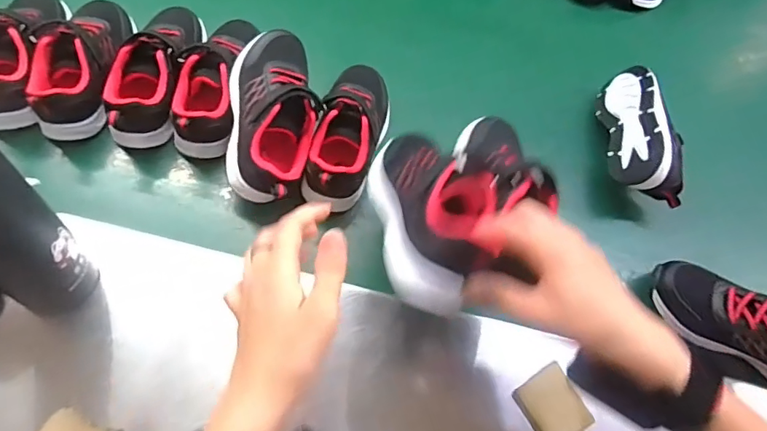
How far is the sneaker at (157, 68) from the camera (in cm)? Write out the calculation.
Edge pixels: (176, 6), (126, 149)
Real size across the line of sight ~ 17.7 cm
Apparent size = sqrt((176 - 126)**2 + (149 - 6)**2) = 151 px
Focal length ~ 490 px
Distance from the camera = focal length * real size / apparent size = 490 * 17.7 / 151 = 57.4 cm
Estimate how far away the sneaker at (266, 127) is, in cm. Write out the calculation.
Edge pixels: (276, 29), (266, 204)
Real size across the line of sight ~ 19.1 cm
Apparent size = sqrt((276 - 266)**2 + (204 - 29)**2) = 175 px
Distance from the camera = focal length * real size / apparent size = 490 * 19.1 / 175 = 53.5 cm
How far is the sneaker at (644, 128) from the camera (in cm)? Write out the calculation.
Edge pixels: (639, 65), (672, 208)
Real size across the line of sight ~ 18.2 cm
Apparent size = sqrt((672 - 639)**2 + (208 - 65)**2) = 147 px
Distance from the camera = focal length * real size / apparent size = 490 * 18.2 / 147 = 60.7 cm
